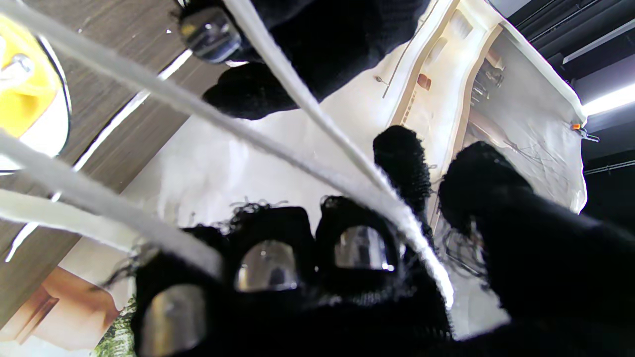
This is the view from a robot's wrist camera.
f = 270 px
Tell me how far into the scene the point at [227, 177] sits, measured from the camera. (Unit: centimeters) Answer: ~46.7 centimeters
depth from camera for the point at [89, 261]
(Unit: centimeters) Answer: ~37.0 centimeters
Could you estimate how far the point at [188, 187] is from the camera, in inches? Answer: ~17.3 inches
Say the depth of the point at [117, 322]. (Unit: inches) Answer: ~14.5 inches
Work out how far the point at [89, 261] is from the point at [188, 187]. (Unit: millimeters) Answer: ~162 millimeters
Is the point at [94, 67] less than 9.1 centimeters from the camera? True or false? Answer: false
